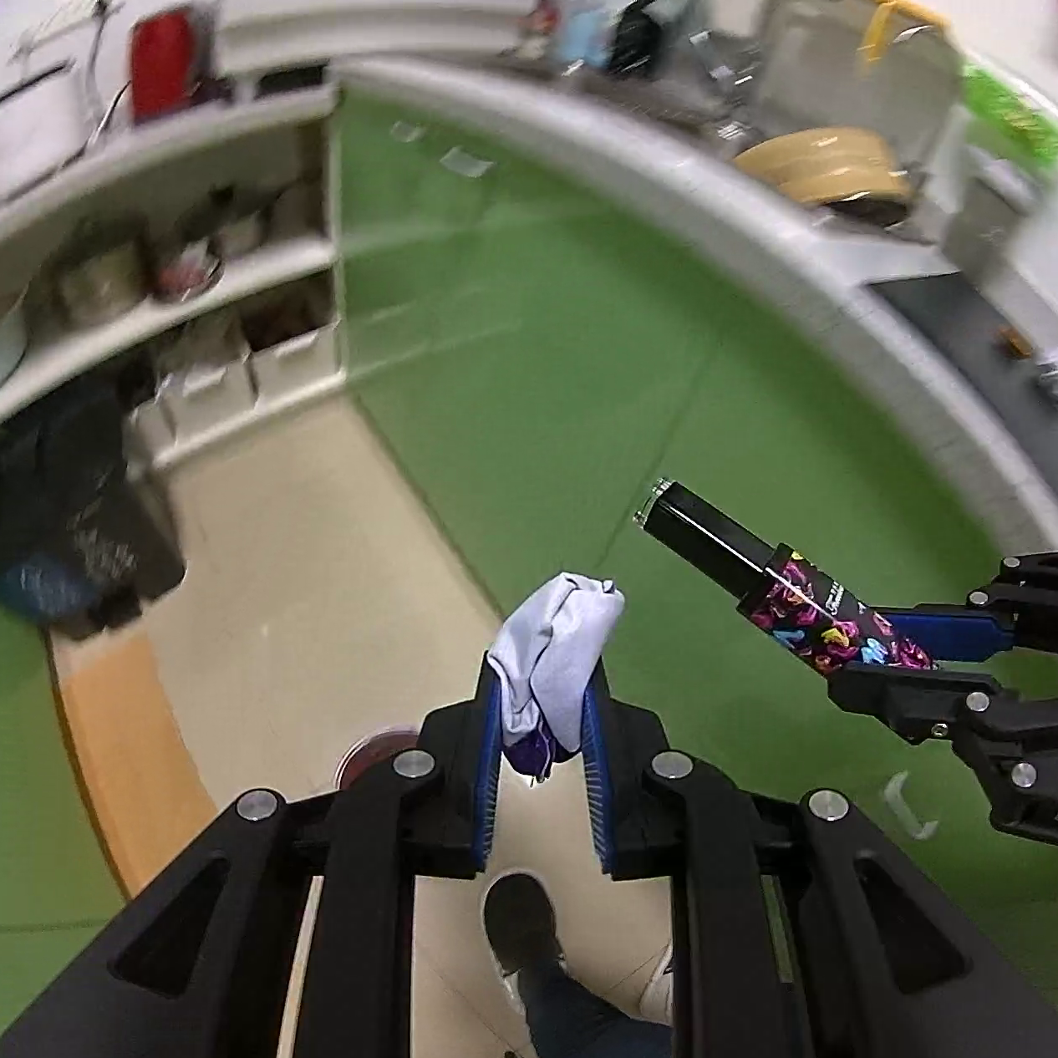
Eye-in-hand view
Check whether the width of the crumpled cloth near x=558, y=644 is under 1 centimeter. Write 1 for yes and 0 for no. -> 0
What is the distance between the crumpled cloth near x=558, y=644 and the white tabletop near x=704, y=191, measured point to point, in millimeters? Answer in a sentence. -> Going straight from the crumpled cloth near x=558, y=644 to the white tabletop near x=704, y=191 covers 289 millimeters.
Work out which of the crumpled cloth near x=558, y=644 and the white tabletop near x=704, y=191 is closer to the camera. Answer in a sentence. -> Looking at the crumpled cloth near x=558, y=644 and the white tabletop near x=704, y=191, what sits nearer the lens is the crumpled cloth.
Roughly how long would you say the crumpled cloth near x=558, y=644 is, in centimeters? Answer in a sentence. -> Taking its longest dimension, the crumpled cloth near x=558, y=644 measures about 4.5 centimeters.
